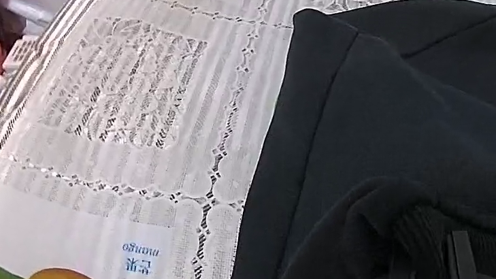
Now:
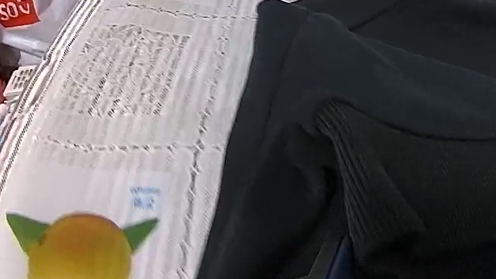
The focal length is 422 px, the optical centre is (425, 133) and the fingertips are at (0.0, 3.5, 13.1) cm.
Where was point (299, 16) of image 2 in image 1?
[347, 37]
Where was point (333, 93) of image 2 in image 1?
[383, 145]
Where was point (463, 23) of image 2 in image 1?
out of view
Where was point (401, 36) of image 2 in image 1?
[464, 70]
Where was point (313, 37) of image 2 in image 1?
[362, 66]
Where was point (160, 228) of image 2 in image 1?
out of view
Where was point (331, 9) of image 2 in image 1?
[384, 31]
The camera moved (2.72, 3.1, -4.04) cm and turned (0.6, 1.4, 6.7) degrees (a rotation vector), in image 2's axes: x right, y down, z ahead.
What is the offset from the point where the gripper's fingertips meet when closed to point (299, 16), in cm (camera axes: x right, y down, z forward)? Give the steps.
Same point in image 1: (347, 37)
Lens distortion: too large to triangulate
Depth by eye ~ 23.9 cm
Right of the camera ~ -7.6 cm
Down from the camera ~ -7.0 cm
Offset = (right, down, depth) - fingertips = (-7.6, -7.0, 23.9) - (0.0, 3.5, 13.1) = (-7.6, -10.5, 10.8) cm
If I closed now, would that point be between the fingertips? no
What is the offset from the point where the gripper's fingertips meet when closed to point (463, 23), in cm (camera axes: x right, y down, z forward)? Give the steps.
Same point in image 1: out of view, so can't triangulate
Depth by eye ~ 30.1 cm
Right of the camera ~ 2.8 cm
Down from the camera ~ -8.1 cm
Offset = (right, down, depth) - fingertips = (2.8, -8.1, 30.1) - (0.0, 3.5, 13.1) = (2.8, -11.6, 17.0) cm
If I closed now, would that point be between the fingertips? no
